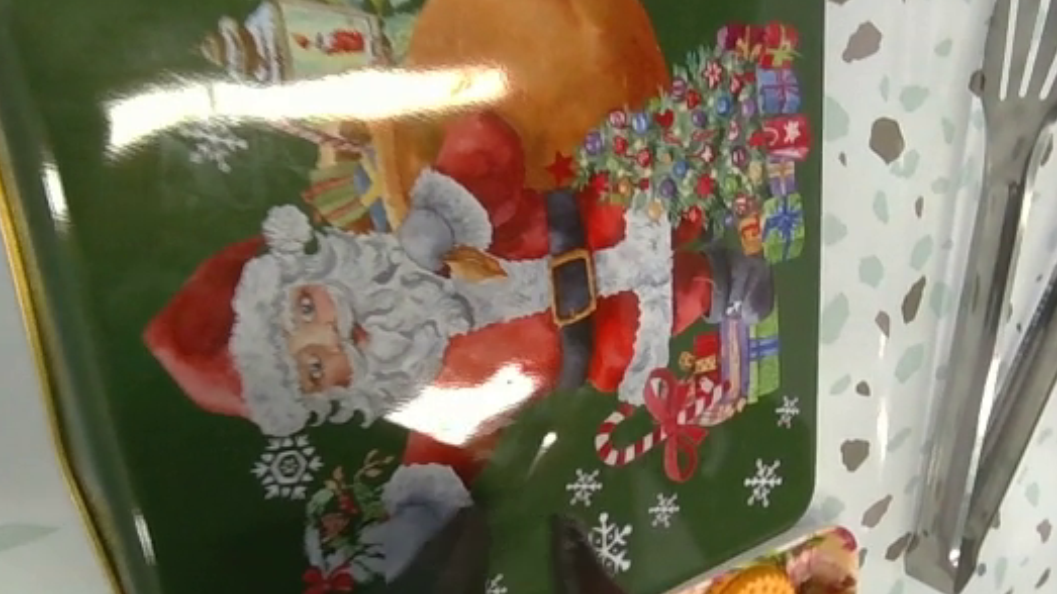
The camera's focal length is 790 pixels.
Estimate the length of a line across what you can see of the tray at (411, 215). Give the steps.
True span ≈ 16.8 cm
Edges: (23, 288), (817, 288)
Apparent span = 817 - 23 = 794 px
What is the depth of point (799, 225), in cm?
19.2
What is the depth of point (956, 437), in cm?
34.4
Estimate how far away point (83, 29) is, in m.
0.109
